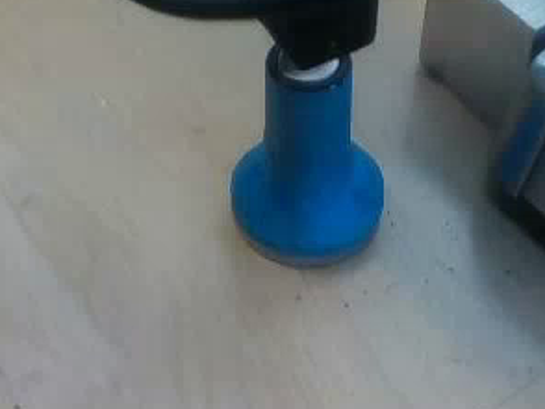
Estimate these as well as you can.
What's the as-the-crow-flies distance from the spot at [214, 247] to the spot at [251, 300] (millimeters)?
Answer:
It's about 25 millimeters.
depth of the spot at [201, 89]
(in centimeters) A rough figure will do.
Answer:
About 42 centimeters from the camera.
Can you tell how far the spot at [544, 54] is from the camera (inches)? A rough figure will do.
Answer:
Roughly 14 inches from the viewpoint.
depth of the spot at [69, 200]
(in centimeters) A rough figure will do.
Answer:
Around 38 centimeters.
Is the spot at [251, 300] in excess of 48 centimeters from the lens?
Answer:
no
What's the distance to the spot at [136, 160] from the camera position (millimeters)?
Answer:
The spot at [136, 160] sits about 396 millimeters away.
